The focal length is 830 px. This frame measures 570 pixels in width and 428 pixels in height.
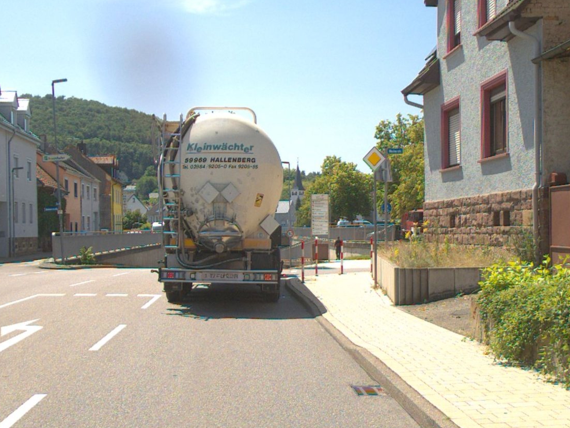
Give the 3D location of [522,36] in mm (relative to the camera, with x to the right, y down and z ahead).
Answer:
(4507, -3191, 15794)

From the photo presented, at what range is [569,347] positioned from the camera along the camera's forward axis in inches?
297

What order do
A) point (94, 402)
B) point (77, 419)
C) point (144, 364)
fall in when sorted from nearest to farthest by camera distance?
point (77, 419), point (94, 402), point (144, 364)

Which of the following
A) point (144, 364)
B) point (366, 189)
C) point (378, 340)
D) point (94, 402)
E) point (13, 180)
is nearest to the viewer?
point (94, 402)

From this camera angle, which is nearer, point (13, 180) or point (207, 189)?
point (207, 189)

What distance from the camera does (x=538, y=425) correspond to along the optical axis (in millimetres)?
6014

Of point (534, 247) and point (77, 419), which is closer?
point (77, 419)

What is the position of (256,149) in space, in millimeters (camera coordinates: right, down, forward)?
(-544, -1190, 16072)

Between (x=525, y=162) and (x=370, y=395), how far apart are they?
32.7 feet

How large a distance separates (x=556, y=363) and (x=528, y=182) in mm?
9184

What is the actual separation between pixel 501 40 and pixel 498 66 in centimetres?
79

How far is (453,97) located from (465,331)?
11.4 metres

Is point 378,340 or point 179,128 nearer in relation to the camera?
point 378,340

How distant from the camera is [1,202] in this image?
5091 centimetres

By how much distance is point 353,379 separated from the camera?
29.2 feet

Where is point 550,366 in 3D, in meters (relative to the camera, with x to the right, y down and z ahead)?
(2.56, 1.40, 7.95)

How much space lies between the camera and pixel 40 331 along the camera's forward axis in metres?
13.0

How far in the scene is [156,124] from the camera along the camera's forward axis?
16069 millimetres

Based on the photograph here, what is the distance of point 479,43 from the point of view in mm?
19613

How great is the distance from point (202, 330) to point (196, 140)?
167 inches

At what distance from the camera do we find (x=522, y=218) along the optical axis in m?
16.8

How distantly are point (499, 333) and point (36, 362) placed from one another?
5369mm

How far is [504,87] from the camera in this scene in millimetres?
18400
